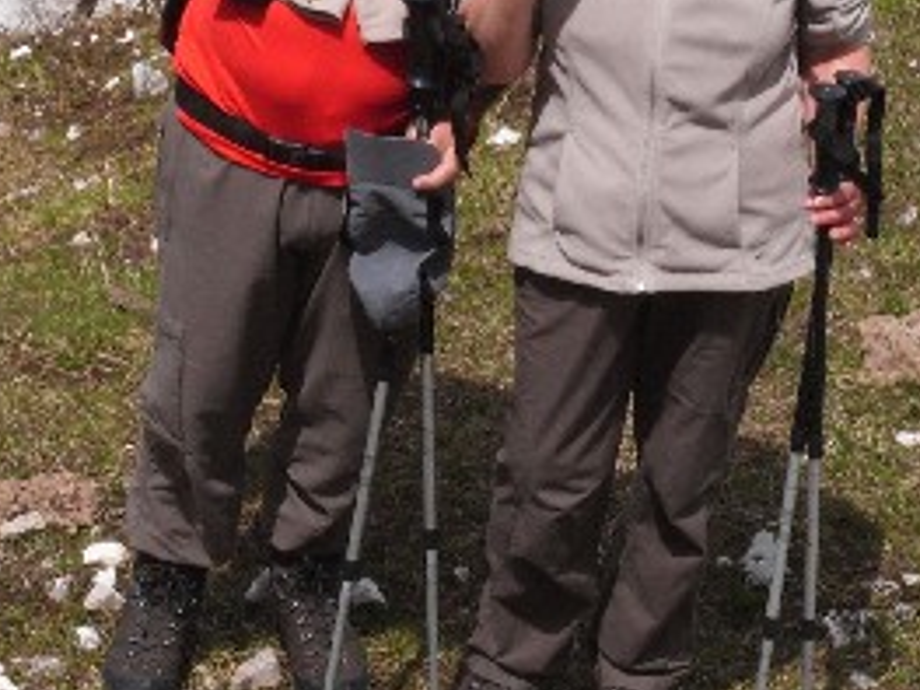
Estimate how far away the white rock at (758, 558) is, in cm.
838.3
